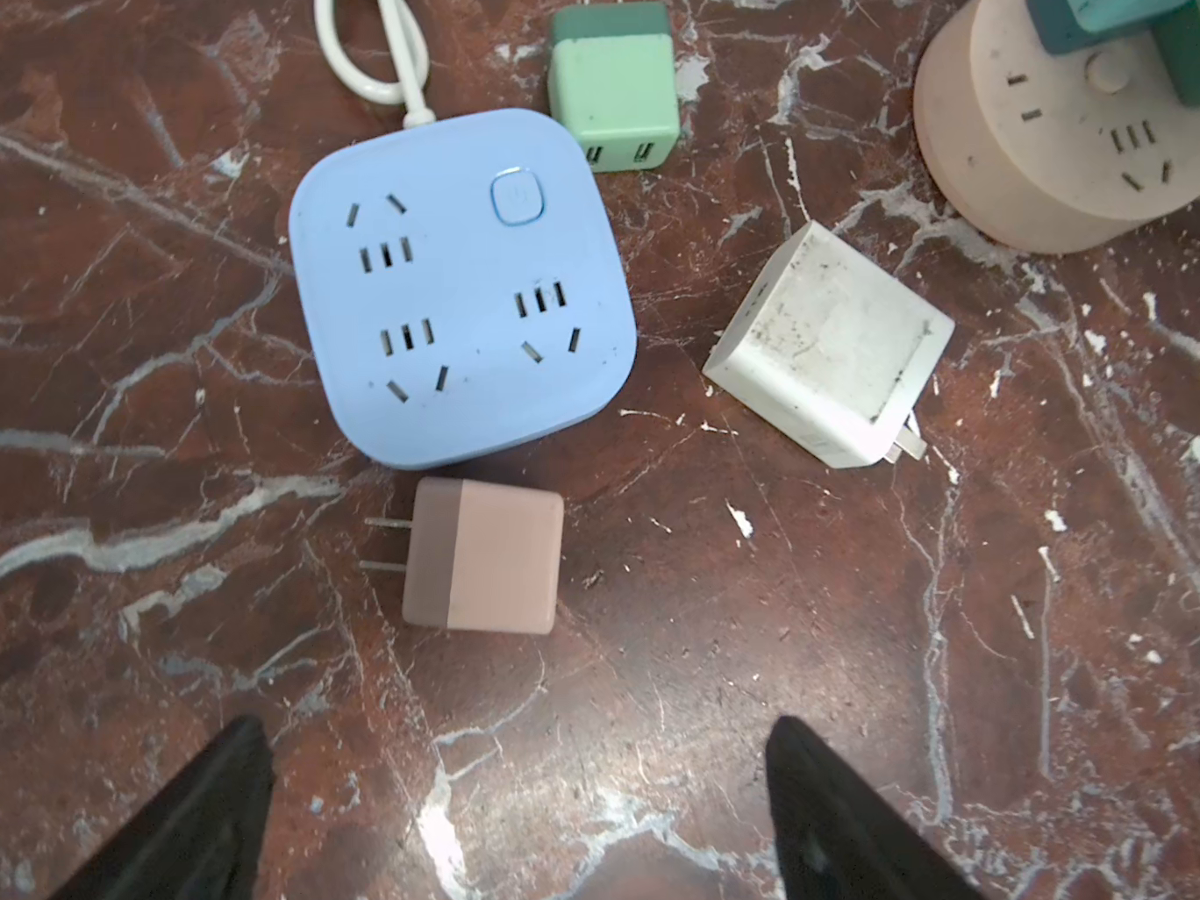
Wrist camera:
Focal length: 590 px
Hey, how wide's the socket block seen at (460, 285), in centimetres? approx. 9.8 cm
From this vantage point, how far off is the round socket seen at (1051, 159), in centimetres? approx. 20.2 cm
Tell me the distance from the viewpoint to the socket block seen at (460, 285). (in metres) approx. 0.182 m
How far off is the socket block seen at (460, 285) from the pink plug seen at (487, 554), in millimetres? approx. 77 mm
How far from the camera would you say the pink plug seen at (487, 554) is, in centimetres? approx. 17.7 cm
